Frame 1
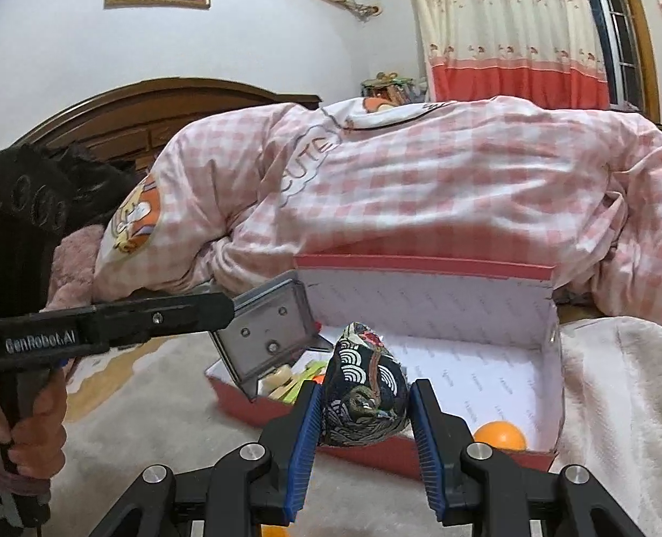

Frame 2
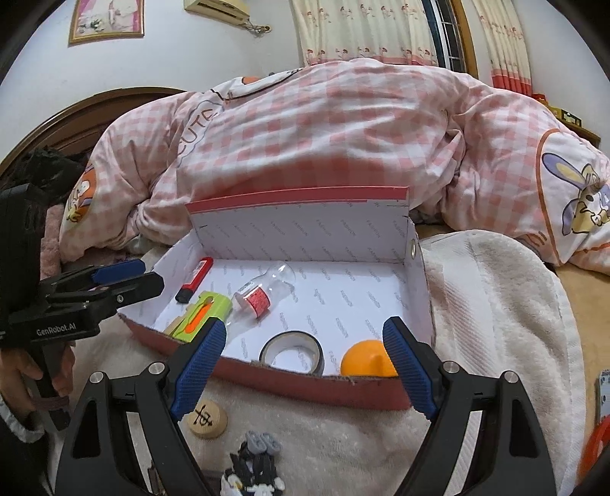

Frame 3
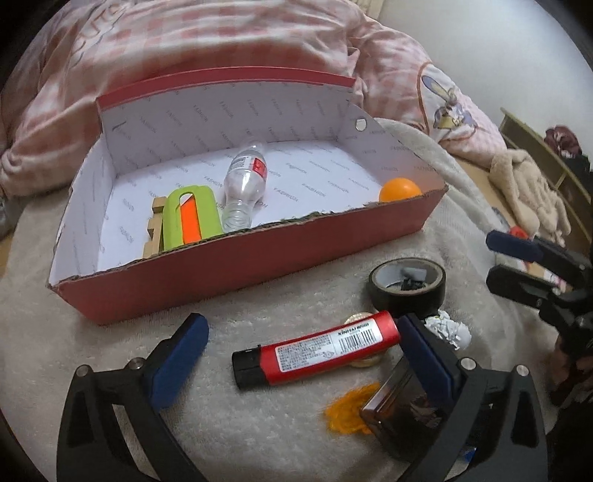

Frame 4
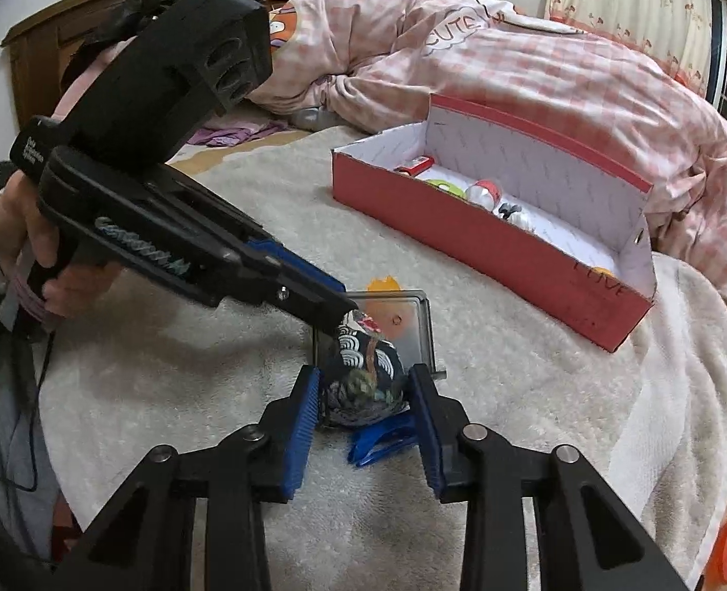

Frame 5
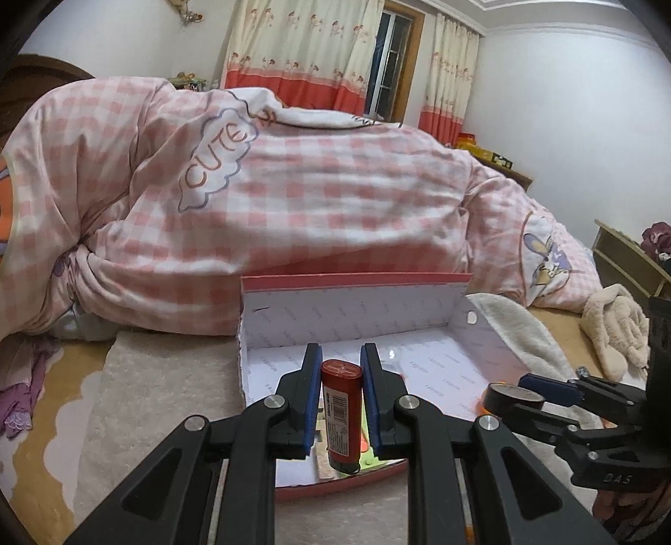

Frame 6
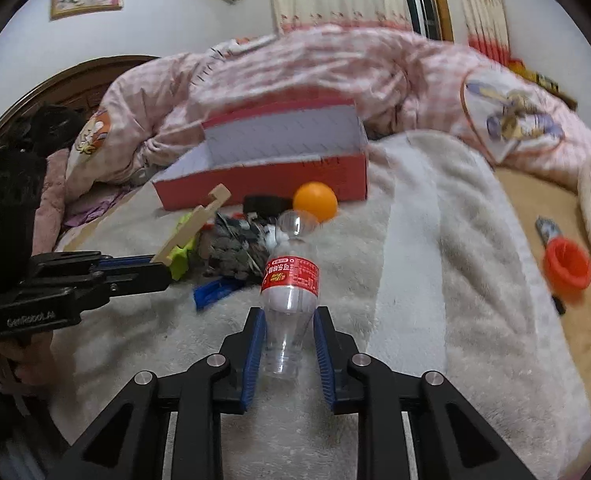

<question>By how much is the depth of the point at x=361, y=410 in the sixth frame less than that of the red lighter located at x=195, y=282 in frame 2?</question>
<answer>21.0 cm</answer>
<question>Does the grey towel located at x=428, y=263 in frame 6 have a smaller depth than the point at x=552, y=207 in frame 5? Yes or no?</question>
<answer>yes</answer>
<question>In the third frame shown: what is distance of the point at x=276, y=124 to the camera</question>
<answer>22.7 cm</answer>
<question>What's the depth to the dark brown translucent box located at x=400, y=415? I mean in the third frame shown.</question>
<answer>7.5 cm</answer>
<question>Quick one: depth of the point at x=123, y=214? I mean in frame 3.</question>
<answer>14.3 cm</answer>
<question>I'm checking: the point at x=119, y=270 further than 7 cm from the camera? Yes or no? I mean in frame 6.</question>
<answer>yes</answer>
